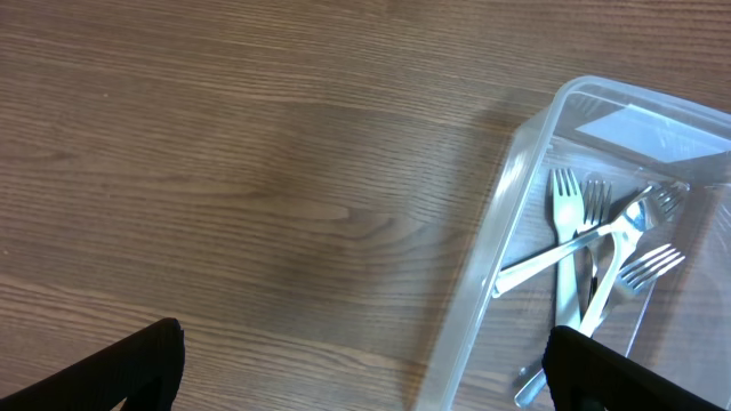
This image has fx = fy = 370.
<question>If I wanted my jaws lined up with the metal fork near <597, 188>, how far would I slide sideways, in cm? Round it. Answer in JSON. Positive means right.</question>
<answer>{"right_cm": 20}</answer>
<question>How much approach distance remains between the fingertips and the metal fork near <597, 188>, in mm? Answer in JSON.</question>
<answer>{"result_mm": 229}</answer>
